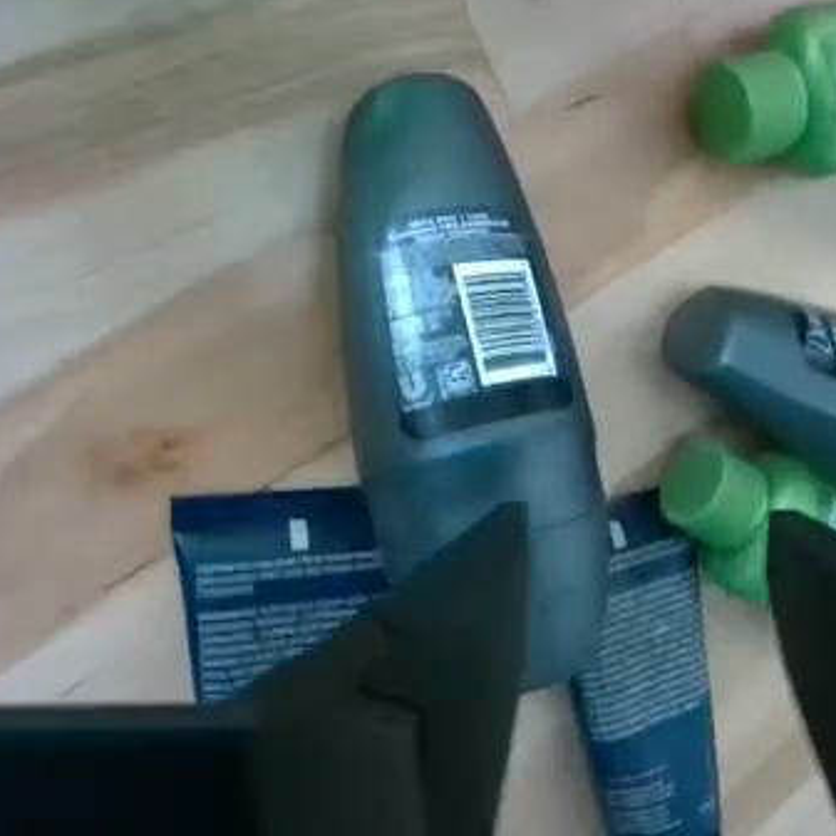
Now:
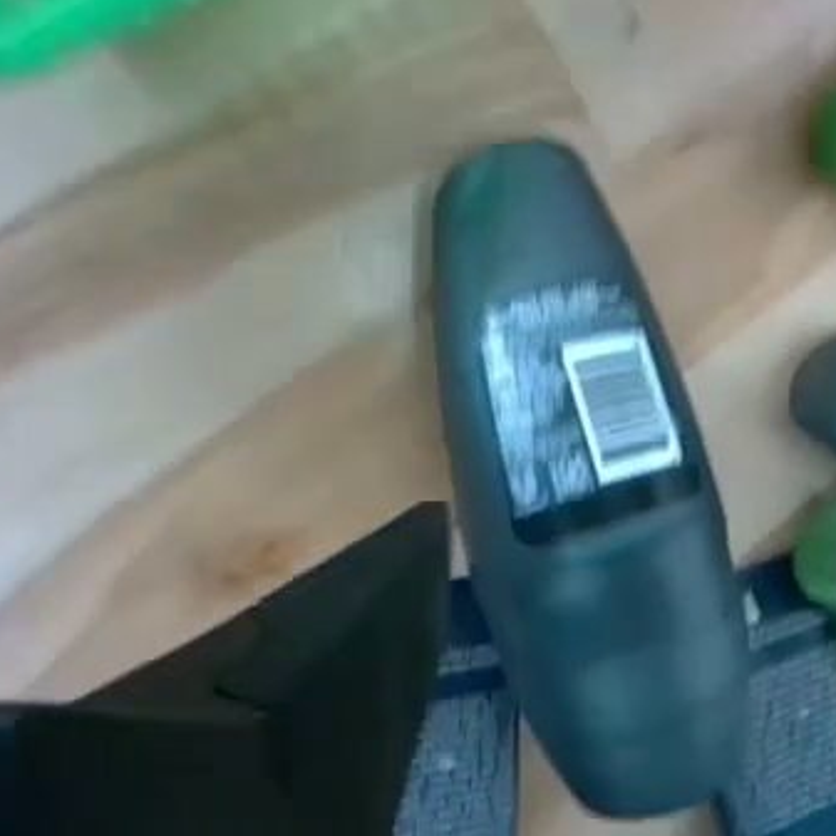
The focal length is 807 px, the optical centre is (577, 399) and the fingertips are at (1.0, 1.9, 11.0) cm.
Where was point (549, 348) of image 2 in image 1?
[442, 263]
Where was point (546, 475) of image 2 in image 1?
[433, 375]
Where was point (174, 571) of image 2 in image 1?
[67, 463]
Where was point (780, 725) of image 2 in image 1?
[639, 639]
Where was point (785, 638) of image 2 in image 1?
[647, 562]
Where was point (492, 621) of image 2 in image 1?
[377, 519]
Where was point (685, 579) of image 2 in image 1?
[555, 479]
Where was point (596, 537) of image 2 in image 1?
[476, 434]
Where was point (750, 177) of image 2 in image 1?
[634, 140]
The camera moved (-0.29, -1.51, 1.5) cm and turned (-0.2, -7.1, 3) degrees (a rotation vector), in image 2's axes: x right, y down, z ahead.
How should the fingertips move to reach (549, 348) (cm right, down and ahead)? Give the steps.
In image 1: (442, 263)
Lens distortion: small
Corrected for the turn = (442, 263) rotated by (0.2, 7.1, -3) degrees = (536, 267)
Parallax in y = 267 − 348 = -81 px
Pixels from centre = 267 − 399 = -132 px
Depth = (focal length × move down − pixels from centre × move ahead) / parallax = (807 × (-1.51) − (-132) × 1.5) / (-81) = (-1218.57 − (-198)) / (-81) = -1020.57 / (-81) = 12.6 cm
Right of the camera = (x − centre x) × depth / focal length = (549 − 577) × 12.6 / 807 = -0.4 cm
Down from the camera = (y − centre y) × depth / focal length = (348 − 399) × 12.6 / 807 = -0.8 cm
From the fingertips = (right, down, depth) − fingertips = (-0.4, -0.8, 12.6) − (1.0, 1.9, 11.0) = (-1.4, -2.7, 1.6) cm
Between the fingers? no
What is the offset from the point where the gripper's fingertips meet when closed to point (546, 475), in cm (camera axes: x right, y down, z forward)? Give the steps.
In image 1: (433, 375)
Lens distortion: small
Corrected for the turn = (433, 375) rotated by (0.2, 7.1, -3) degrees = (533, 377)
Parallax in y = 377 − 475 = -98 px
Pixels from centre = 377 − 399 = -22 px
Depth = (focal length × move down − pixels from centre × move ahead) / parallax = (807 × (-1.51) − (-22) × 1.5) / (-98) = (-1218.57 − (-33)) / (-98) = -1185.57 / (-98) = 12.1 cm
Right of the camera = (x − centre x) × depth / focal length = (546 − 577) × 12.1 / 807 = -0.5 cm
Down from the camera = (y − centre y) × depth / focal length = (475 − 399) × 12.1 / 807 = 1.1 cm
From the fingertips = (right, down, depth) − fingertips = (-0.5, 1.1, 12.1) − (1.0, 1.9, 11.0) = (-1.5, -0.8, 1.1) cm
Between the fingers? maybe
